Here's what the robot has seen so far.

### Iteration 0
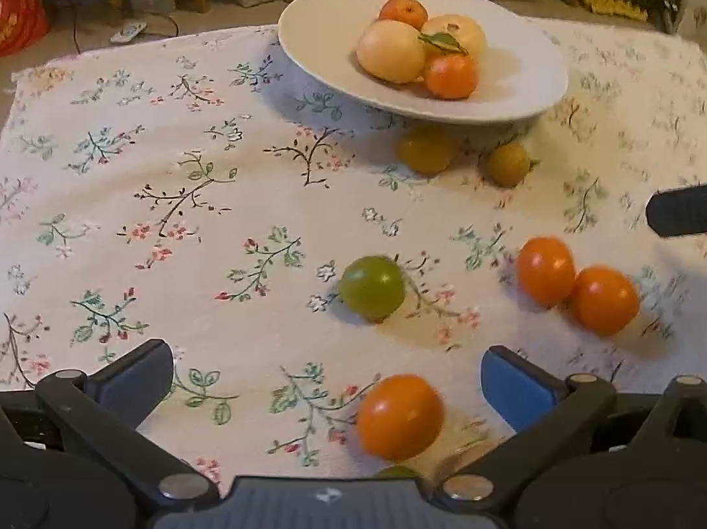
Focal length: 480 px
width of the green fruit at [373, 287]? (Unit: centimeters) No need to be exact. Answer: Edge to edge, the green fruit at [373, 287] spans 3 centimeters.
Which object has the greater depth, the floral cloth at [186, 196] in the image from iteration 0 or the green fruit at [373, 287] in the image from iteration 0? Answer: Of the pair the floral cloth at [186, 196] in the image from iteration 0 and the green fruit at [373, 287] in the image from iteration 0, the one farther out is the floral cloth.
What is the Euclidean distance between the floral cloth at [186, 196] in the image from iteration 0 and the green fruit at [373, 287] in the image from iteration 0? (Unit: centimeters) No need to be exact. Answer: In the real scene, the floral cloth at [186, 196] in the image from iteration 0 and the green fruit at [373, 287] in the image from iteration 0 are separated by 12 centimeters, point to point.

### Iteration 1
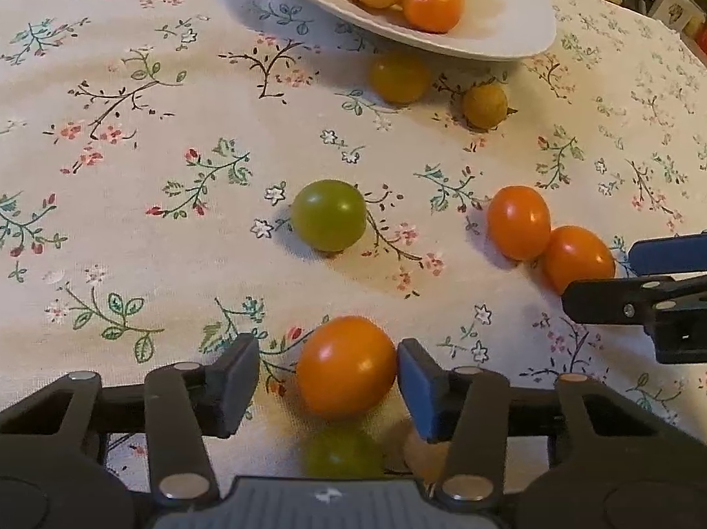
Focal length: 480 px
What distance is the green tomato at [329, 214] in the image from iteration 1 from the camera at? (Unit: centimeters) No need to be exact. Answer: The green tomato at [329, 214] in the image from iteration 1 is at a depth of 18 centimeters.
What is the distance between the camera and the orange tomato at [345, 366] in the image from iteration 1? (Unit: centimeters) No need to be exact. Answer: In camera coordinates, the orange tomato at [345, 366] in the image from iteration 1 has a depth of 14 centimeters.
